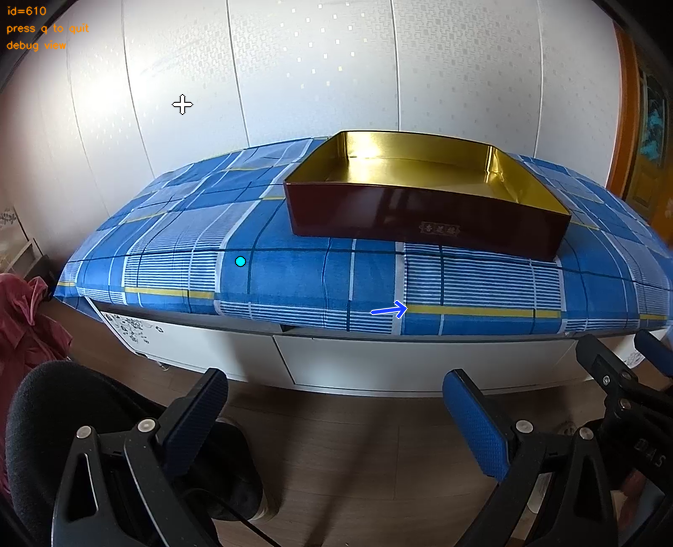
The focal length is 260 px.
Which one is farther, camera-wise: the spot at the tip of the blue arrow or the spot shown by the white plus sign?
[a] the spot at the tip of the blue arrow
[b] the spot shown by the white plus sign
b

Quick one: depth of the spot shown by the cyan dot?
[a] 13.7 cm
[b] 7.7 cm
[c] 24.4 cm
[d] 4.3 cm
c

